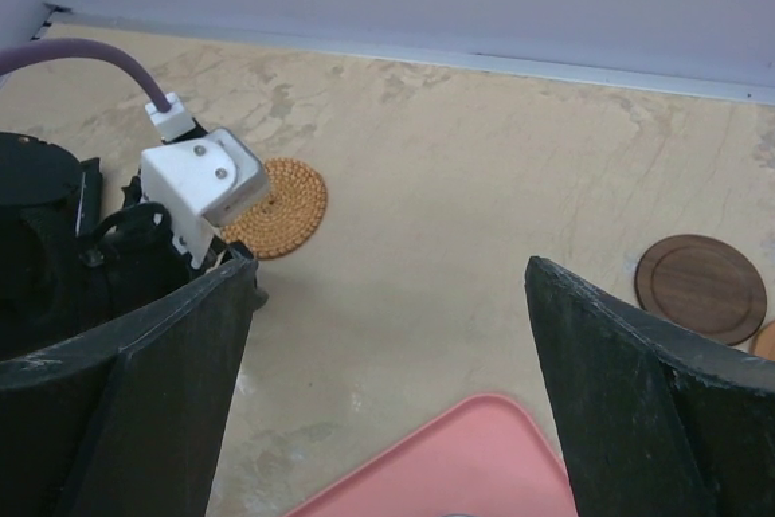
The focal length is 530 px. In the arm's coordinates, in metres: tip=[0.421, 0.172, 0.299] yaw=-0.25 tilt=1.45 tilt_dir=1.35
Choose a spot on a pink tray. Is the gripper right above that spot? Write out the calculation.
Pink tray: pixel (481, 461)
Spot straight below the gripper: (465, 437)
Error right in the picture ~ 0.010 m
Error up in the picture ~ -0.016 m
Picture right, in the arm's axes = (cos(yaw), sin(yaw)) = (cos(-0.25), sin(-0.25)) = (0.969, -0.247)
Picture up, in the arm's axes = (-sin(yaw), cos(yaw)) = (0.247, 0.969)
Move = error right * picture right + error up * picture up = 0.010 * (0.969, -0.247) + (-0.016) * (0.247, 0.969) = (0.006, -0.018) m
Goal = tip + move = (0.421, 0.172) + (0.006, -0.018) = (0.427, 0.154) m
Length of the move = sqrt(0.006**2 + (-0.018)**2) = 0.019 m
Lined up (within 0.02 m)? 0.019 < 0.02, so yes
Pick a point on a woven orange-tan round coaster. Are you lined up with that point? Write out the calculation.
Woven orange-tan round coaster: pixel (281, 222)
Spot straight below the gripper: (465, 437)
Error right in the picture ~ -0.155 m
Error up in the picture ~ 0.188 m
Picture right, in the arm's axes = (cos(yaw), sin(yaw)) = (cos(-0.25), sin(-0.25)) = (0.969, -0.247)
Picture up, in the arm's axes = (-sin(yaw), cos(yaw)) = (0.247, 0.969)
Move = error right * picture right + error up * picture up = -0.155 * (0.969, -0.247) + 0.188 * (0.247, 0.969) = (-0.104, 0.220) m
Goal = tip + move = (0.421, 0.172) + (-0.104, 0.220) = (0.317, 0.392) m
Length of the move = sqrt((-0.104)**2 + 0.220**2) = 0.243 m
Lined up (within 0.02 m)? 0.243 >= 0.02, so no
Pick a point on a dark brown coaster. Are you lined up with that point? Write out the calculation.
Dark brown coaster: pixel (696, 279)
Spot straight below the gripper: (465, 437)
Error right in the picture ~ 0.183 m
Error up in the picture ~ 0.104 m
Picture right, in the arm's axes = (cos(yaw), sin(yaw)) = (cos(-0.25), sin(-0.25)) = (0.969, -0.247)
Picture up, in the arm's axes = (-sin(yaw), cos(yaw)) = (0.247, 0.969)
Move = error right * picture right + error up * picture up = 0.183 * (0.969, -0.247) + 0.104 * (0.247, 0.969) = (0.203, 0.056) m
Goal = tip + move = (0.421, 0.172) + (0.203, 0.056) = (0.624, 0.228) m
Length of the move = sqrt(0.203**2 + 0.056**2) = 0.211 m
Lined up (within 0.02 m)? 0.211 >= 0.02, so no
